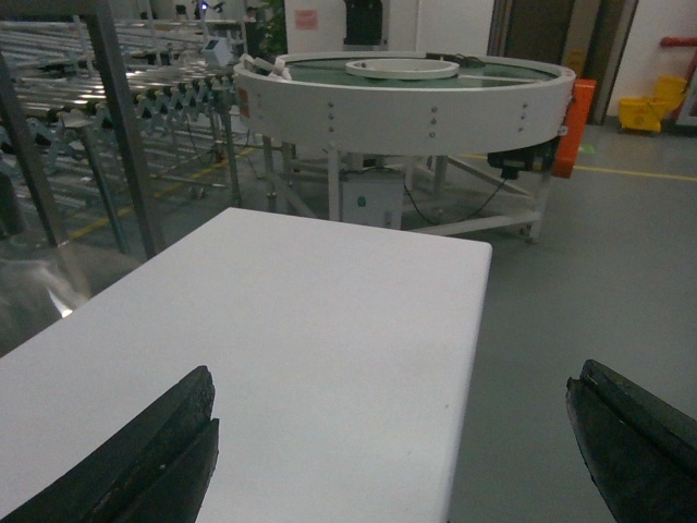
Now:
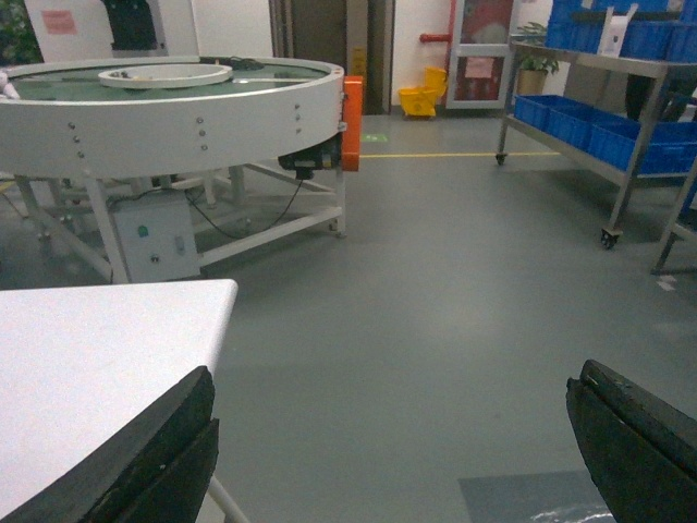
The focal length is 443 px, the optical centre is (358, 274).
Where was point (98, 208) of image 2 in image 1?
[333, 175]
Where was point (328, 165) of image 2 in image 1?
[537, 168]
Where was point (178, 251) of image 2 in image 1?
[385, 224]
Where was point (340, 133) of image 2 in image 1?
[558, 137]
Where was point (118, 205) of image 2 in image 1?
[347, 176]
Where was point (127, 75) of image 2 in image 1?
[366, 66]
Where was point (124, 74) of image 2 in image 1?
[363, 65]
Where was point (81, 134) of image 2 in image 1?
[335, 112]
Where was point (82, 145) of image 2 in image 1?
[334, 121]
